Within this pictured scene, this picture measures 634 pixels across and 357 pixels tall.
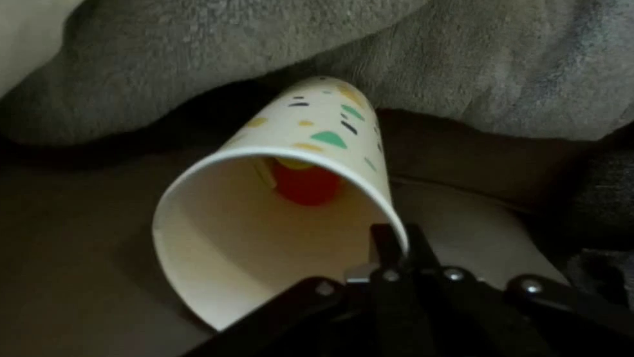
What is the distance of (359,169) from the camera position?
0.477ft

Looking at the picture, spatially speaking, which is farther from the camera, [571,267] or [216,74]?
[571,267]

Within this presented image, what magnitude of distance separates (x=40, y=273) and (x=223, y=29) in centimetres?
11.4

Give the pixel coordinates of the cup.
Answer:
[277,227]

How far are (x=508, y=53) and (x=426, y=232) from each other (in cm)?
11.5

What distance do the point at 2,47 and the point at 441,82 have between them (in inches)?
7.62

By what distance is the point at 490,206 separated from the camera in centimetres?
35.7

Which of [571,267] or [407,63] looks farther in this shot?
[571,267]

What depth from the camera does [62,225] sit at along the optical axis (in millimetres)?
192

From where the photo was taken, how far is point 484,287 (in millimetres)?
122

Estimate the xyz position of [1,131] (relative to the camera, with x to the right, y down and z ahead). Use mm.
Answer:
(-124, -19, 186)

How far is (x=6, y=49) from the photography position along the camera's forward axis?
115 mm

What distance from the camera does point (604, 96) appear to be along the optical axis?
10.59 inches

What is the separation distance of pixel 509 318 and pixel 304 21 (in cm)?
13.8

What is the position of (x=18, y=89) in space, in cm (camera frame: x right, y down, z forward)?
(-10.6, -3.1, 16.9)

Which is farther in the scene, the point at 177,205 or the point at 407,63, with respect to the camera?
the point at 407,63

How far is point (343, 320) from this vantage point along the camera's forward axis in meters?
0.12

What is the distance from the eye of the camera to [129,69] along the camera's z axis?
0.17 meters
